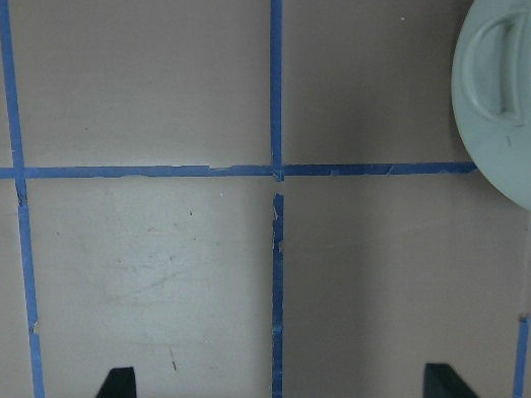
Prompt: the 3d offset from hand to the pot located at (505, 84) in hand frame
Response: Right by 160mm, up by 121mm, forward by 164mm.

